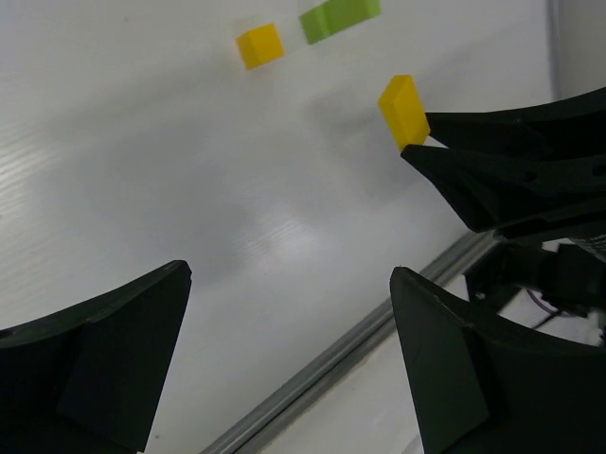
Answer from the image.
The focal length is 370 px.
- Which way, right or left, should you tell someone standing behind the camera and facing the same way to turn so the yellow block at pixel (401, 106) is straight ahead?
- right
- If the camera turned away from the yellow block at pixel (401, 106) by mistake, from which edge of the view would the yellow block at pixel (401, 106) leave, right or left?
- right
